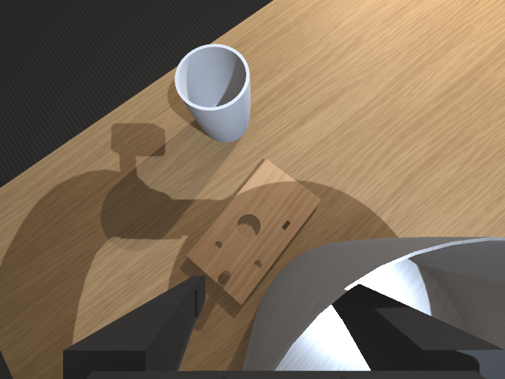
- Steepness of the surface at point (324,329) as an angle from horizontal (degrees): 0
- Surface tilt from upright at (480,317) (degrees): 4
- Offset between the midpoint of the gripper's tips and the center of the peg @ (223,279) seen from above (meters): 0.045
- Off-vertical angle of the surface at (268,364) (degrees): 0
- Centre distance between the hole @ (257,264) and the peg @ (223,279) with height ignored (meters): 0.038
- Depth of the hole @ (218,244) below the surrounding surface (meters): 0.004
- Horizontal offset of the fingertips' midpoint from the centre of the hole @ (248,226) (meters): 0.048
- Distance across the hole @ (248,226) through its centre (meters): 0.028
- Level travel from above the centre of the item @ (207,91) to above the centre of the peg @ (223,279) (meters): 0.194
